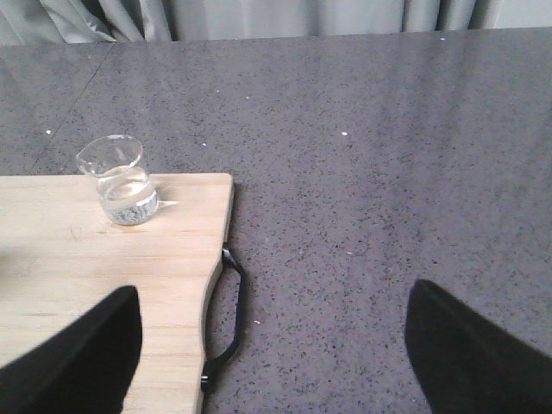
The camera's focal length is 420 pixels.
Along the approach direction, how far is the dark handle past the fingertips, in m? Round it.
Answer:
~0.12 m.
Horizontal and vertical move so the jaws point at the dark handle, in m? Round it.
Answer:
Left 0.04 m, down 0.12 m.
